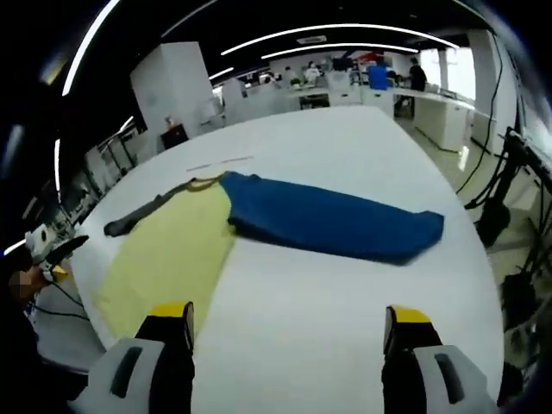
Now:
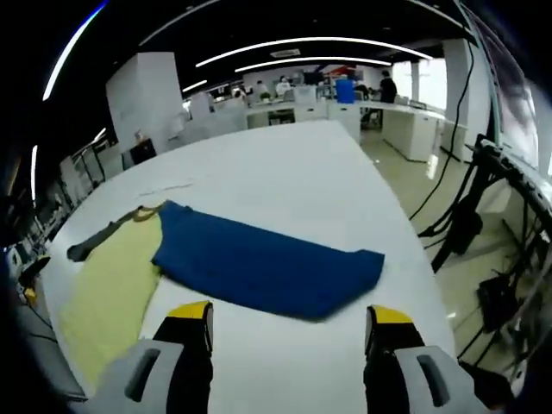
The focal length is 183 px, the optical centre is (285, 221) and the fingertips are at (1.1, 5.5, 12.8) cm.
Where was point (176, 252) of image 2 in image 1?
[252, 212]
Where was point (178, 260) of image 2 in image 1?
[257, 219]
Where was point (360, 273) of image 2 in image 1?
[426, 229]
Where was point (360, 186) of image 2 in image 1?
[411, 162]
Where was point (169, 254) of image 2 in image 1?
[245, 214]
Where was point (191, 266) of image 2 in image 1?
[271, 223]
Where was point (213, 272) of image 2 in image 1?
[296, 228]
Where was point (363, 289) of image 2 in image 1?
[430, 242]
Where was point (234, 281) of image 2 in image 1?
[318, 234]
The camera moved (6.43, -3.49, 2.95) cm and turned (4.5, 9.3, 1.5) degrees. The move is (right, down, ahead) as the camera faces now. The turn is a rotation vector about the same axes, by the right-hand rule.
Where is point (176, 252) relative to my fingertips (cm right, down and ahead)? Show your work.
Match in image 1: (252, 212)
Lens distortion: too large to triangulate
Depth by eye ≈ 23.1 cm
Right of the camera ≈ -16.0 cm
Down from the camera ≈ 4.5 cm
Offset = (right, down, depth) - fingertips = (-16.0, 4.5, 23.1) - (1.1, 5.5, 12.8) = (-17.1, -1.0, 10.3) cm
Would closing now pinch that exact spot? no
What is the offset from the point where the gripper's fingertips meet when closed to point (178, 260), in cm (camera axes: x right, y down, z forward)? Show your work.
Match in image 1: (257, 219)
Lens distortion: too large to triangulate
Depth by eye ≈ 21.7 cm
Right of the camera ≈ -14.6 cm
Down from the camera ≈ 5.4 cm
Offset = (right, down, depth) - fingertips = (-14.6, 5.4, 21.7) - (1.1, 5.5, 12.8) = (-15.7, -0.1, 8.9) cm
Would closing now pinch that exact spot? no
